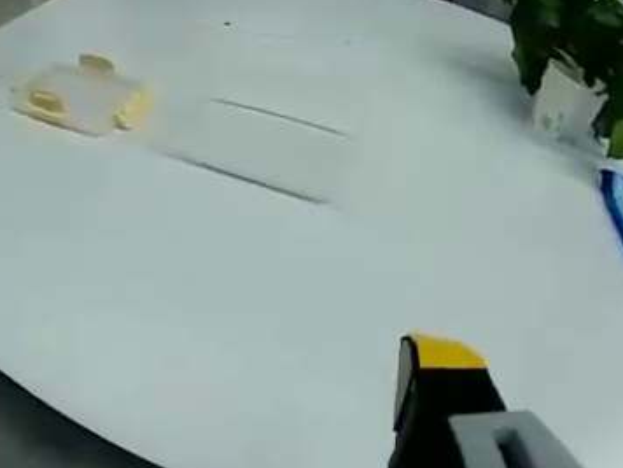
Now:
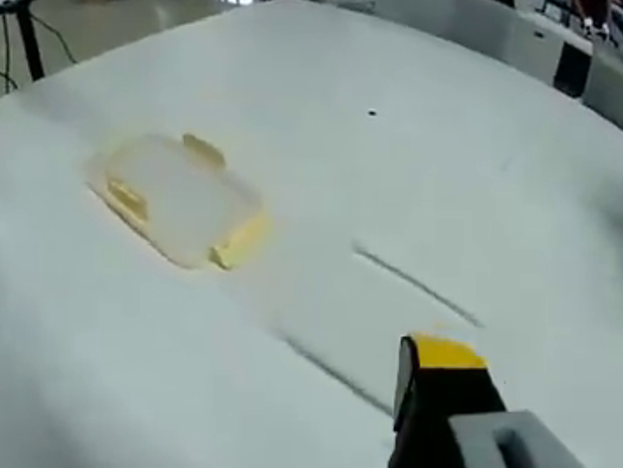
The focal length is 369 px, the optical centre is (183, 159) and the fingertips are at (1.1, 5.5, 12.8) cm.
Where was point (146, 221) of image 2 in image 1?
[62, 113]
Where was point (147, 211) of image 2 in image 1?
[62, 105]
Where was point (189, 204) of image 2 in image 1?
[92, 98]
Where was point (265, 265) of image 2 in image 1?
[154, 121]
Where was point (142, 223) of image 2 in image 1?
[59, 116]
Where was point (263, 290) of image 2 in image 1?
[156, 135]
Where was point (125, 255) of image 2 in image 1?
[48, 142]
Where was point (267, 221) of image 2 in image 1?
[151, 97]
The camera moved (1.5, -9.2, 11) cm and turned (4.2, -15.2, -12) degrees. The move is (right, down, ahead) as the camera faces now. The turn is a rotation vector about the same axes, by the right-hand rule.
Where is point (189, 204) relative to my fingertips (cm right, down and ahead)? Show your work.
Same point in image 1: (92, 98)
Lens distortion: small
With the camera's turn undone = (92, 98) rotated by (-4.2, 15.2, 12) degrees = (203, 120)
Disparity in y = 120 - 204 = -84 px
Pixels from centre = 120 - 159 = -39 px
Depth = (focal length * move down - pixels from centre * move ahead) / disparity = (369 * (-9.2) - (-39) * 11) / (-84) = (-3394.8 - (-429)) / (-84) = -2965.8 / (-84) = 35.3 cm
Right of the camera = (x - centre x) * depth / focal length = (189 - 183) * 35.3 / 369 = 0.6 cm
Down from the camera = (y - centre y) * depth / focal length = (204 - 159) * 35.3 / 369 = 4.3 cm
Offset = (right, down, depth) - fingertips = (0.6, 4.3, 35.3) - (1.1, 5.5, 12.8) = (-0.5, -1.2, 22.5) cm
Would the fingertips close on that exact spot? no
